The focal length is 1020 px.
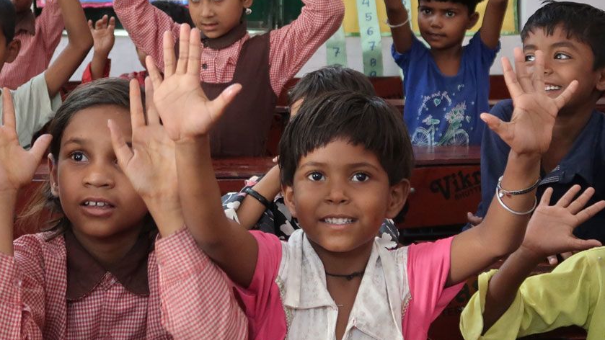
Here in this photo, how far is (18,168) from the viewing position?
1446 mm

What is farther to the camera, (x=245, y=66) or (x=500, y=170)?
(x=245, y=66)

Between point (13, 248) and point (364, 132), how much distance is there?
549mm

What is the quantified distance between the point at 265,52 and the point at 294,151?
1.79 metres

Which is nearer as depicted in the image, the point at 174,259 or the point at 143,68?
the point at 174,259

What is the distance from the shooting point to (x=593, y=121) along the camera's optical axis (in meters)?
2.48

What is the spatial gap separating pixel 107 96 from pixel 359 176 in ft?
1.41

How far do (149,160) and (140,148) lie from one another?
22 millimetres

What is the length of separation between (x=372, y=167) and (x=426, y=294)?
0.21m

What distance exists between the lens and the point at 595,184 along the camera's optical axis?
7.96 feet

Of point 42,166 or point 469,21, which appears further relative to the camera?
point 469,21

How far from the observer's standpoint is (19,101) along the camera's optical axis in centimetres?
319

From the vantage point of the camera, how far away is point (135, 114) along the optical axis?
1.40 meters

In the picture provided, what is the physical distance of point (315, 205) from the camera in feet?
5.01

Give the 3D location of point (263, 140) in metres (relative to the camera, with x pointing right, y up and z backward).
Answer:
(-0.13, 0.10, -3.38)

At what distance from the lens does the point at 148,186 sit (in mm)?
1371

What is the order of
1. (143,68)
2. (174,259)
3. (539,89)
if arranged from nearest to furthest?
(174,259), (539,89), (143,68)

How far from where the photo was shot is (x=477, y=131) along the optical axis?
12.0ft

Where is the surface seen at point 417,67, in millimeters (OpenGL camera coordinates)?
(413, 371, -3708)

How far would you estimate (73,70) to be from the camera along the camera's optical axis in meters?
3.22

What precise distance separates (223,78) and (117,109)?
5.51 feet

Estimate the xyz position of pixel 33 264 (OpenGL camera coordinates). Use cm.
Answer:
(-42, -15, -156)

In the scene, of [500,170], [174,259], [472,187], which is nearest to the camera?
[174,259]
